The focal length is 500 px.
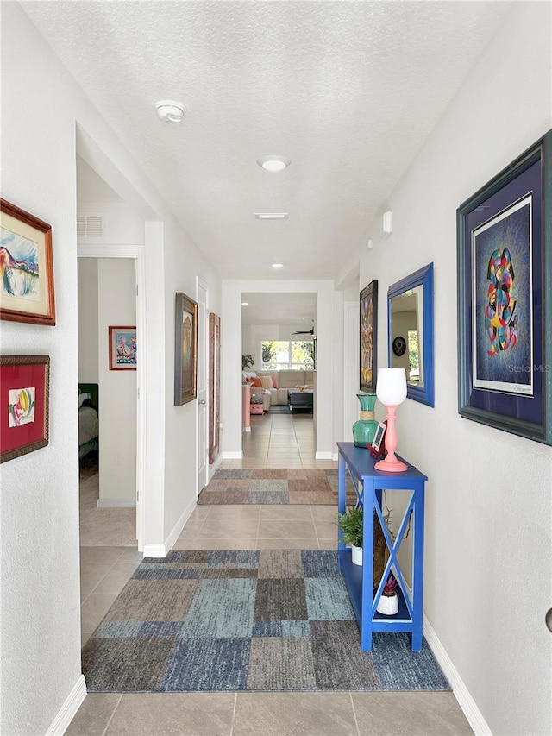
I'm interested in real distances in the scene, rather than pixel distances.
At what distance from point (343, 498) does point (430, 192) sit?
6.42ft

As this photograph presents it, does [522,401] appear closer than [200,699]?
Yes

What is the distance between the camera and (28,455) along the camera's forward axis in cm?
160

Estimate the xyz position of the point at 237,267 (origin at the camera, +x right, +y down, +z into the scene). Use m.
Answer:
(-0.45, -1.17, 5.82)

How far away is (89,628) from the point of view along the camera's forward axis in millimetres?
2537

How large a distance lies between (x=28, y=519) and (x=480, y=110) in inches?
82.5

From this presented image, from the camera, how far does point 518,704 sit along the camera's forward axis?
4.87 feet

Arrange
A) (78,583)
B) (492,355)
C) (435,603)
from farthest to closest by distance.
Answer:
1. (435,603)
2. (78,583)
3. (492,355)

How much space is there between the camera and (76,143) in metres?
2.09

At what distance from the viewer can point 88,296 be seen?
6516 millimetres

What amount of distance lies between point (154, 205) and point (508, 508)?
102 inches

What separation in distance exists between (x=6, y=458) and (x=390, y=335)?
2.35 m

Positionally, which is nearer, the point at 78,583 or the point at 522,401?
the point at 522,401

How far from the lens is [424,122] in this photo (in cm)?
228

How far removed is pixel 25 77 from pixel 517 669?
2380 mm

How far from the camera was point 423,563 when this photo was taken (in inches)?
90.4

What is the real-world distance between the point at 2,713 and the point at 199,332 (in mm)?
3836

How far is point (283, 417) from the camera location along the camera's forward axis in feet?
38.2

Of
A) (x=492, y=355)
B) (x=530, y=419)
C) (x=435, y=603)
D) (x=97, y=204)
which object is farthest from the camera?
(x=97, y=204)

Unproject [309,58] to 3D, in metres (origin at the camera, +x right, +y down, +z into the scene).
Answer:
(0.12, -1.12, 1.80)

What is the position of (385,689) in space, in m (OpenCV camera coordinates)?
(0.45, 1.33, 2.05)

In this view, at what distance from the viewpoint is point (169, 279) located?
11.8 feet

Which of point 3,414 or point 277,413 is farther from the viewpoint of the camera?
point 277,413
